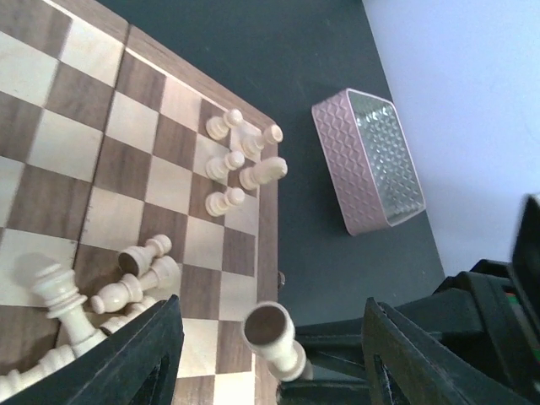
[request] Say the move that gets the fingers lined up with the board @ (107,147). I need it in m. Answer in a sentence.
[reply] The alignment correction needed for the board in the gripper's frame is 0.09 m left and 0.02 m up.
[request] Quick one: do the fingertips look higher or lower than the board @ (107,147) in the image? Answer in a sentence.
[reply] In the image, the fingertips appear lower than the board @ (107,147).
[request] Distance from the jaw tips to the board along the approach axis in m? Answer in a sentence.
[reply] The fingertips would draw even with the board after a forward move of 0.10 m.
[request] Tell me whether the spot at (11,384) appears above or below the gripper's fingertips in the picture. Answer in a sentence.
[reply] In the picture, the spot at (11,384) is below the gripper's fingertips.
